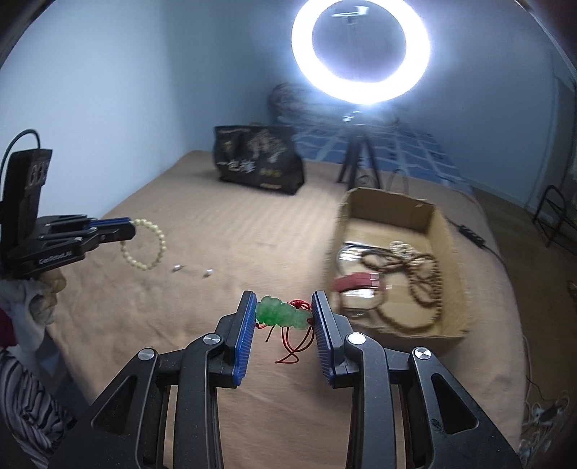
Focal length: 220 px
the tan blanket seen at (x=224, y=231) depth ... 16in
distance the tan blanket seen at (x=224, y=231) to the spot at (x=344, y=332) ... 14in
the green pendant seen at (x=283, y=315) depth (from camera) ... 4in
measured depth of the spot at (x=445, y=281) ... 10in
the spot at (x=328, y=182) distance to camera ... 21in
